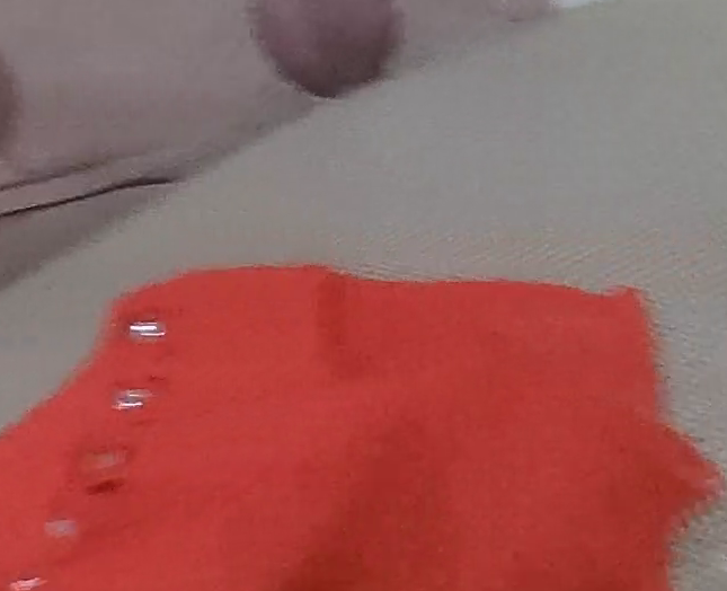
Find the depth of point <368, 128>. 27.1 centimetres
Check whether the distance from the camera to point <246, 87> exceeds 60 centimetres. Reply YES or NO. NO
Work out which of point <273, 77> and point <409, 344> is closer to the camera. Point <409, 344>
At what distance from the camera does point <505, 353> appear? 17.1 centimetres
